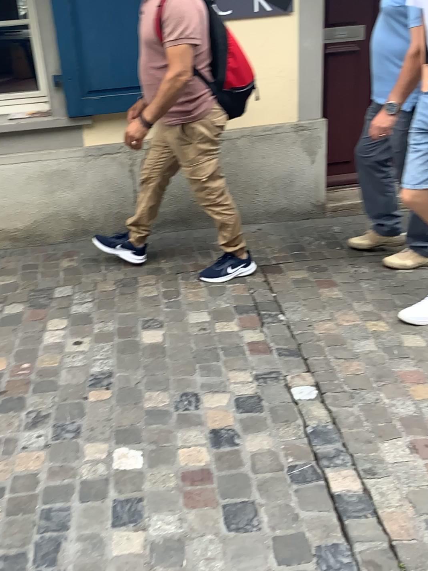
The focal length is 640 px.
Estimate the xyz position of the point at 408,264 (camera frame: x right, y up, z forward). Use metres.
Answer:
(0.95, 0.10, 3.16)

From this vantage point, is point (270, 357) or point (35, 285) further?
point (35, 285)

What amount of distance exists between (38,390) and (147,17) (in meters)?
1.54

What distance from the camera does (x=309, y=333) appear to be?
2.67 metres

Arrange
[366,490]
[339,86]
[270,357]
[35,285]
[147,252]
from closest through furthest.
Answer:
[366,490] < [270,357] < [35,285] < [147,252] < [339,86]

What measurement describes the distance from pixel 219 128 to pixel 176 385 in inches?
47.5

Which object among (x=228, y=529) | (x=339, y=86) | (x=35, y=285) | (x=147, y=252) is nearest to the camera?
(x=228, y=529)

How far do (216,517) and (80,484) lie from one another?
0.43 metres

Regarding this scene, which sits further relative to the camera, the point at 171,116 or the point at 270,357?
the point at 171,116

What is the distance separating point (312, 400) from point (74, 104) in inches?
74.0

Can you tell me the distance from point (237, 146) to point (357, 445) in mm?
1938

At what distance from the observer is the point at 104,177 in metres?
3.38

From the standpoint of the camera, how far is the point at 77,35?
3.01 metres

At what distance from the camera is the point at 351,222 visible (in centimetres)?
372

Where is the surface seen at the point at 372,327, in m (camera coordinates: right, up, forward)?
(0.66, -0.17, 2.70)

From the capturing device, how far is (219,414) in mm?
2208

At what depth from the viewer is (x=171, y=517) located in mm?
1817

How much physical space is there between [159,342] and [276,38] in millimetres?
1811

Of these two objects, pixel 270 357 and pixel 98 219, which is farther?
pixel 98 219

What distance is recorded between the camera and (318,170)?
3.77 m

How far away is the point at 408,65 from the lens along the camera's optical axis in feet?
7.40

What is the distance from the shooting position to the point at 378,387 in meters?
2.33

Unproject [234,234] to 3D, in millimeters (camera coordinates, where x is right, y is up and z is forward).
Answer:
(96, 243, 3041)
